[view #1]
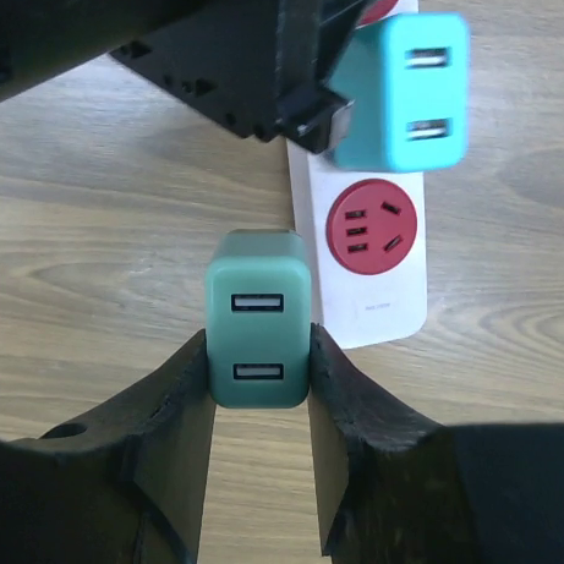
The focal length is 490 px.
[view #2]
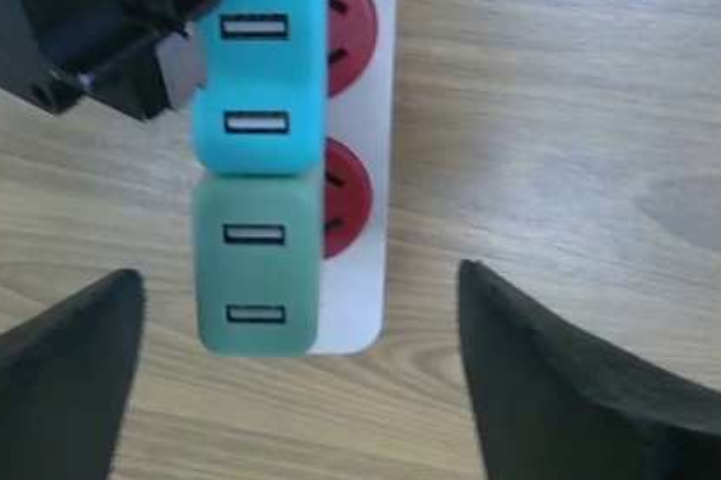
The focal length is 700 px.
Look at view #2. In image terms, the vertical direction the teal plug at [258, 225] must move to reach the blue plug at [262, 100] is up.
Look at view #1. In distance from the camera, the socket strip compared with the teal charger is farther.
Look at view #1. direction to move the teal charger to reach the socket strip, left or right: right
